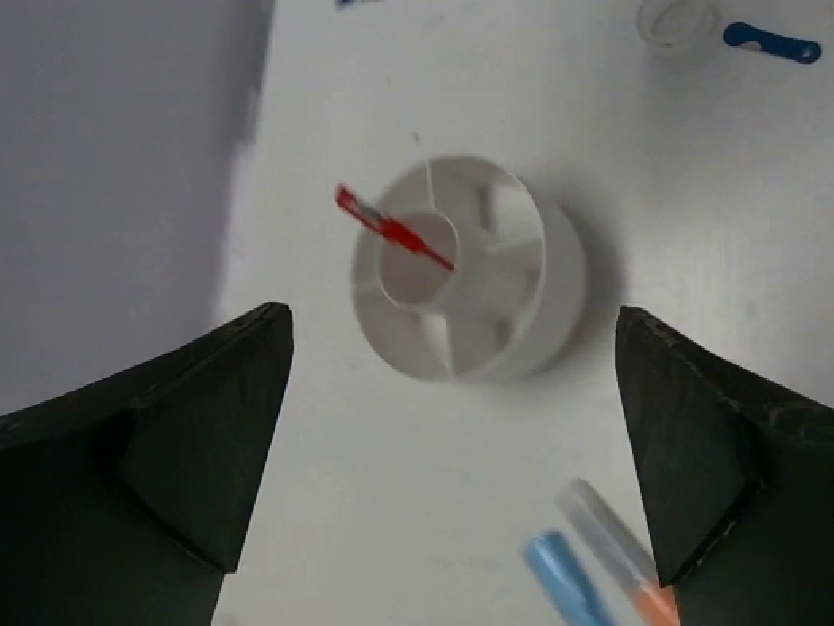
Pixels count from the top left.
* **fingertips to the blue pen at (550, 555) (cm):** 33.6
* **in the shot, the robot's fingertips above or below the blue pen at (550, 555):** above
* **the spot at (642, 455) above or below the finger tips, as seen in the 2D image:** below
